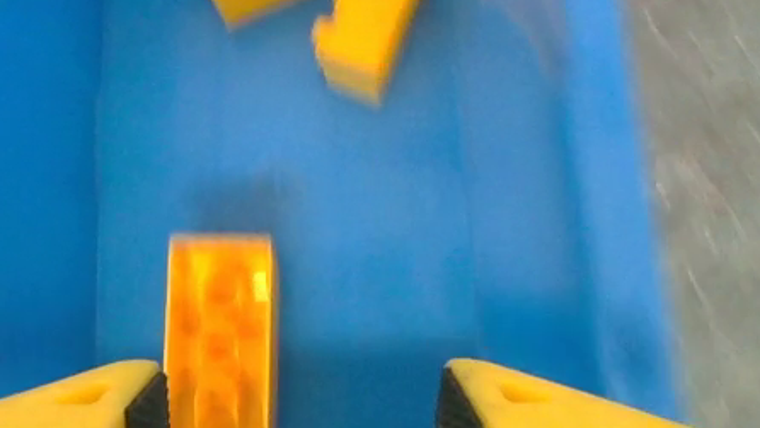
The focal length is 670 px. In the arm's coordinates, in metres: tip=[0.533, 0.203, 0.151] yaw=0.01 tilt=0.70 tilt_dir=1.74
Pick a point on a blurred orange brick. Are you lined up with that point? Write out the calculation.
Blurred orange brick: at (217, 375)
Where the gripper would land if lowered vertically: (353, 338)
Offset right in the image ~ -0.038 m
Offset up in the image ~ -0.010 m
Image right, in the arm's axes = (cos(yaw), sin(yaw)) = (cos(0.01), sin(0.01)) = (1.000, 0.010)
Image up, in the arm's axes = (-sin(yaw), cos(yaw)) = (-0.010, 1.000)
Move = offset right * image right + offset up * image up = -0.038 * (1.000, 0.010) + (-0.010) * (-0.010, 1.000) = (-0.038, -0.010) m
New position = tip + move = (0.533, 0.203) + (-0.038, -0.010) = (0.495, 0.193) m
Length of the move = sqrt((-0.038)**2 + (-0.010)**2) = 0.039 m
Lined up (within 0.02 m)? 0.039 >= 0.02, so no
